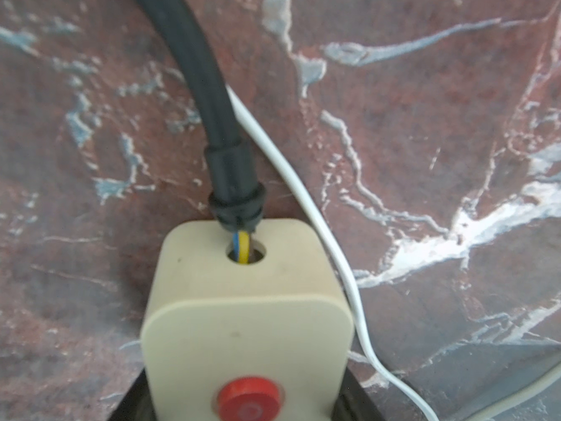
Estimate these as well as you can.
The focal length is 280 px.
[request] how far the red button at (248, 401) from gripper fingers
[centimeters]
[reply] 3.0 cm.
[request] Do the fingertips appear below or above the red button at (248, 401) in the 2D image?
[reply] Above.
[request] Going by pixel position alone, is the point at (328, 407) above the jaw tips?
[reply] No.
